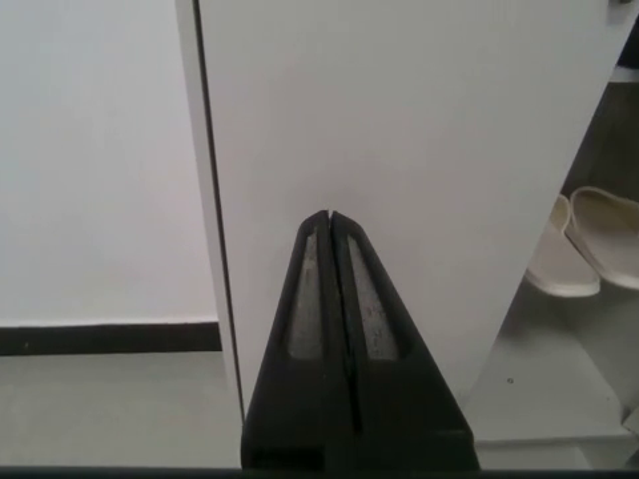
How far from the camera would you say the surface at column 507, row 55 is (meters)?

0.235 meters, roughly.

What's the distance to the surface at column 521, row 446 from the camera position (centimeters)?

It's 62.2 centimeters away.

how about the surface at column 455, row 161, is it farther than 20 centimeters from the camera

Yes

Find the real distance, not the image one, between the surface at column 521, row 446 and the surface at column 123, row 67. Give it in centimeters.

Looks like 70.5 centimeters.

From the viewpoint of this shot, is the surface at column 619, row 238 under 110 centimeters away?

Yes

